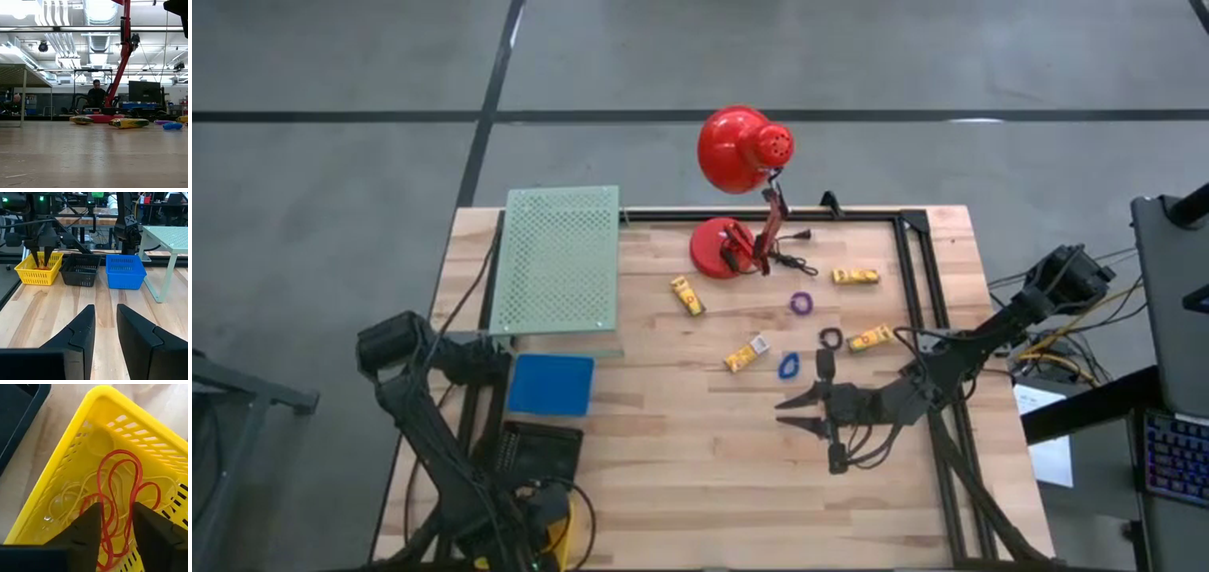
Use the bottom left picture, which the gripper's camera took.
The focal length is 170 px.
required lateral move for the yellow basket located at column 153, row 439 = right
